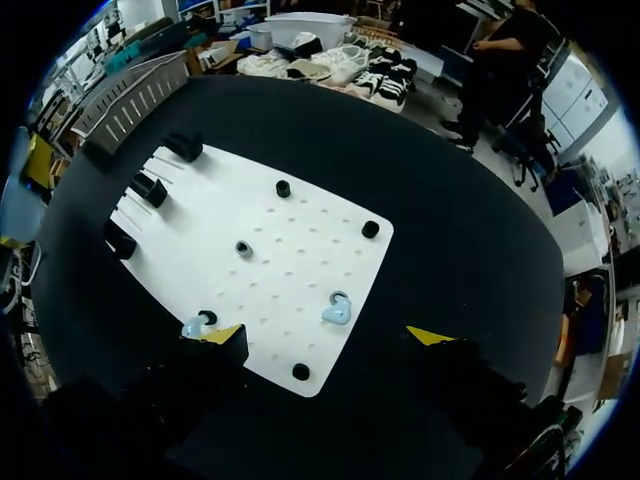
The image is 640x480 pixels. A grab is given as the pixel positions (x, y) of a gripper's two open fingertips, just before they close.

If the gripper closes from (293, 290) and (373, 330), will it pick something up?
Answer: Yes

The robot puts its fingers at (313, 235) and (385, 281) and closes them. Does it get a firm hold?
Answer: No

